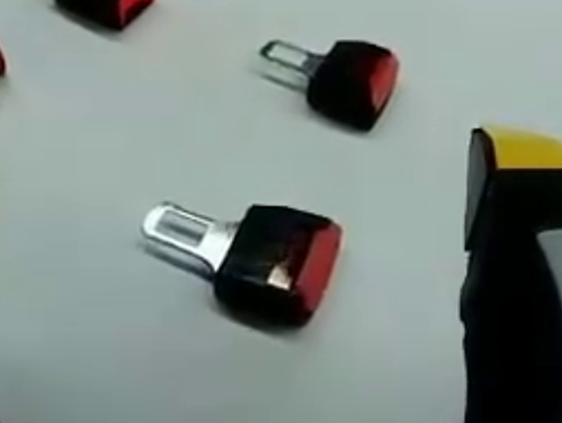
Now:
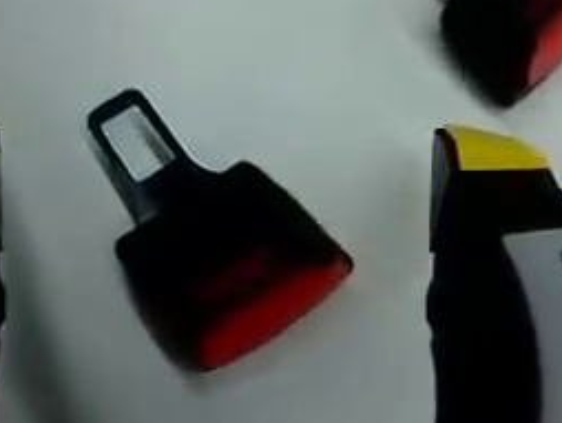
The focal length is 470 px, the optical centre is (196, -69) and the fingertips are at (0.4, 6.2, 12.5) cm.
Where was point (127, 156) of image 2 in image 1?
[179, 240]
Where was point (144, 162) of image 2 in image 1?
[193, 238]
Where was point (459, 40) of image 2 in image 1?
[323, 107]
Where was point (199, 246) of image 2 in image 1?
[262, 253]
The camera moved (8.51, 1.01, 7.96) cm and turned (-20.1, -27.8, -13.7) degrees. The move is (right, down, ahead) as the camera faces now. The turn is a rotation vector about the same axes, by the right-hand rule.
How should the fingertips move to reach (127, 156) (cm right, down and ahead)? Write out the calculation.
Same point in image 1: (179, 240)
Lens distortion: too large to triangulate
Depth by eye ≈ 13.4 cm
Right of the camera ≈ -2.2 cm
Down from the camera ≈ 7.0 cm
Offset = (right, down, depth) − fingertips = (-2.2, 7.0, 13.4) − (0.4, 6.2, 12.5) = (-2.6, 0.8, 0.9) cm
Between the fingers? maybe
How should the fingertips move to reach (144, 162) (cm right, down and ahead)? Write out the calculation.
Same point in image 1: (193, 238)
Lens distortion: too large to triangulate
Depth by eye ≈ 13.2 cm
Right of the camera ≈ -1.6 cm
Down from the camera ≈ 7.1 cm
Offset = (right, down, depth) − fingertips = (-1.6, 7.1, 13.2) − (0.4, 6.2, 12.5) = (-2.0, 0.9, 0.7) cm
Between the fingers? maybe
